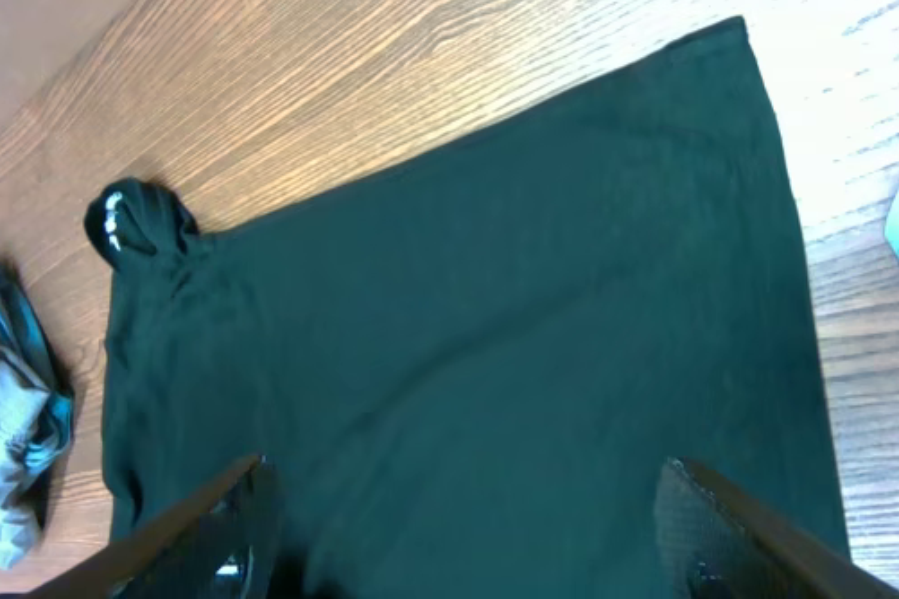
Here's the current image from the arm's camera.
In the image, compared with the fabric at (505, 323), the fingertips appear lower.
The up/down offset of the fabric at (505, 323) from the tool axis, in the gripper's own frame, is 0.096 m down.
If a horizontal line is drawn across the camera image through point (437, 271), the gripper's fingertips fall below it.
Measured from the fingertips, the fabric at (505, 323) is 0.246 m away.
